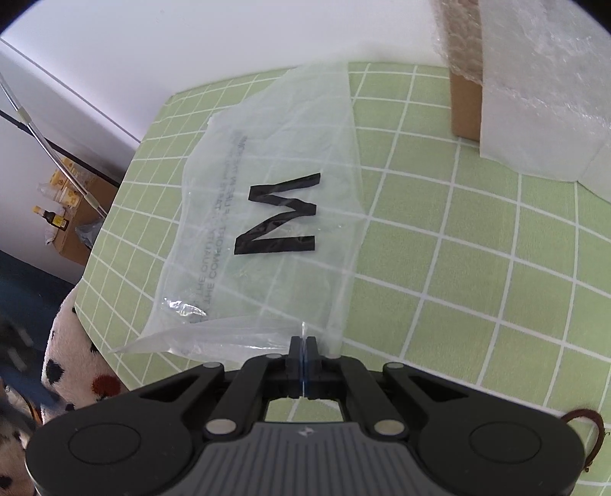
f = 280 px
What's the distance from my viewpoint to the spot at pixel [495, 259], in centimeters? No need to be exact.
16

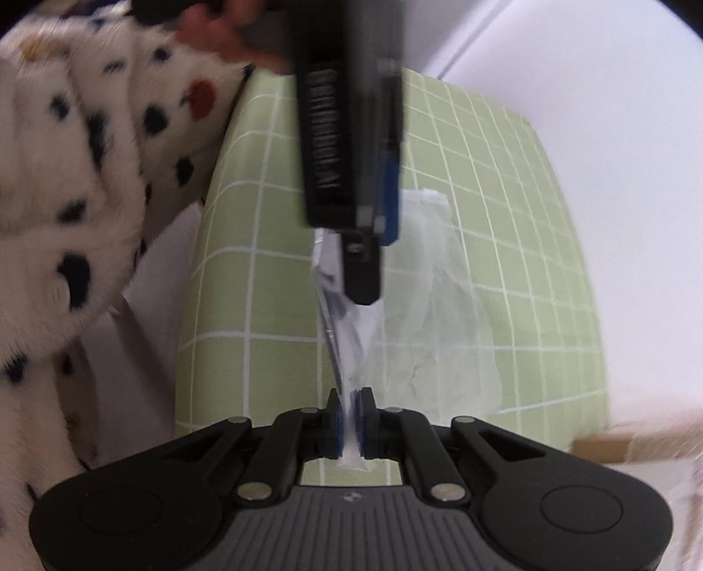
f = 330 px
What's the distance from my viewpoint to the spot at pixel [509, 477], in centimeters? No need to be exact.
6

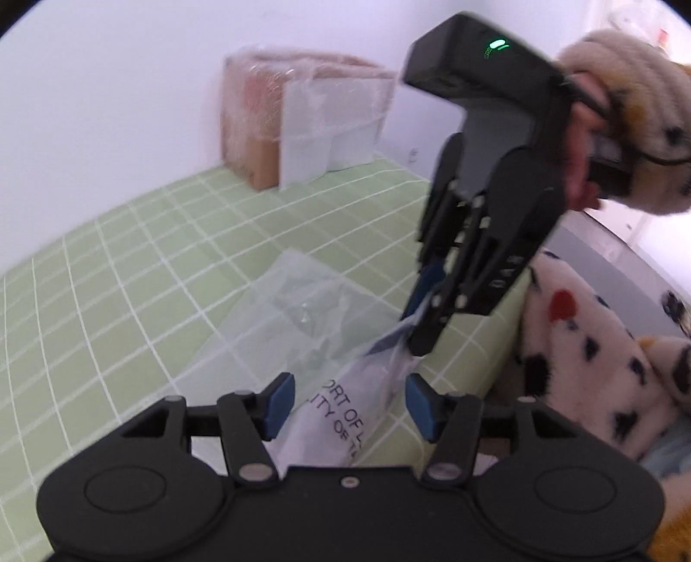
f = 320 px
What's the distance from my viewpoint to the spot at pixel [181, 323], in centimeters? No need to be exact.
22

